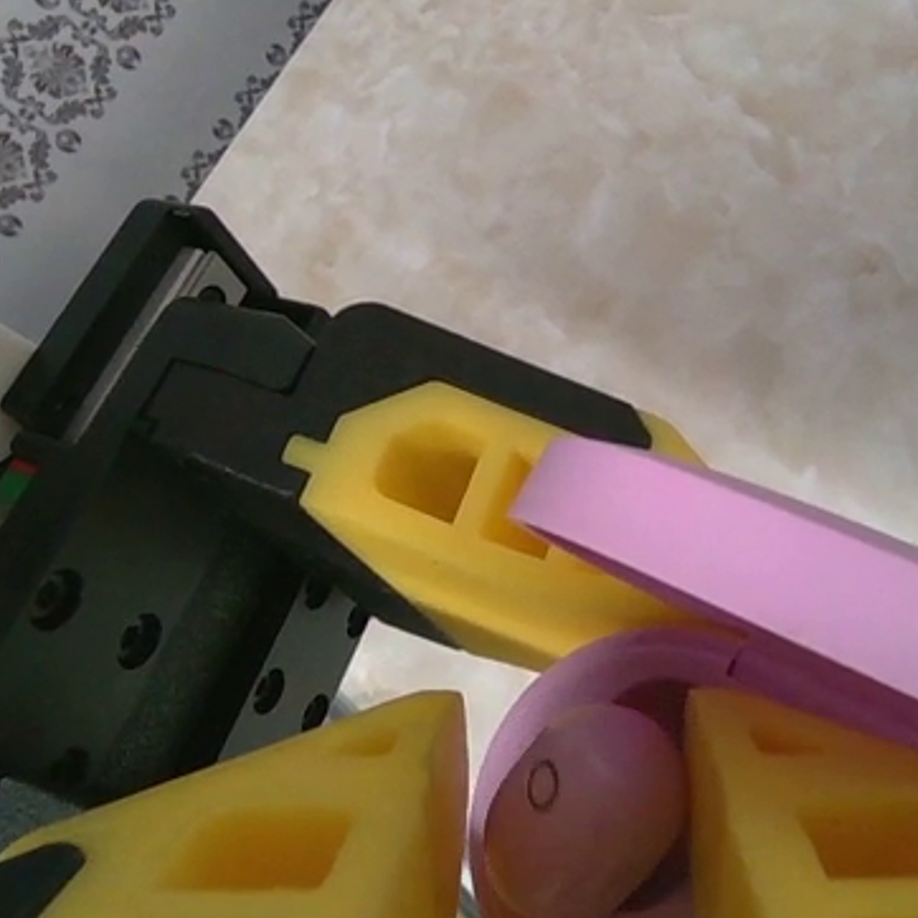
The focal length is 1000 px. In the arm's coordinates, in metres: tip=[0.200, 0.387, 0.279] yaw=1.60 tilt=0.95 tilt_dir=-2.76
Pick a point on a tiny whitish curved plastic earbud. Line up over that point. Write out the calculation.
Tiny whitish curved plastic earbud: pixel (589, 810)
Spot straight below the gripper: (577, 740)
Error right in the image ≈ 0.004 m
Error up in the image ≈ -0.006 m
Image right, in the arm's axes = (cos(yaw), sin(yaw)) = (cos(1.60), sin(1.60)) = (-0.029, 1.000)
Image up, in the arm's axes = (-sin(yaw), cos(yaw)) = (-1.000, -0.029)
Move = error right * image right + error up * image up = 0.004 * (-0.029, 1.000) + (-0.006) * (-1.000, -0.029) = (0.006, 0.004) m
Goal = tip + move = (0.200, 0.387) + (0.006, 0.004) = (0.206, 0.391) m
Distance to move = sqrt(0.006^2 + 0.004^2) = 0.007 m
Lined up to begin with (within 0.02 m)? 0.007 < 0.02, so yes
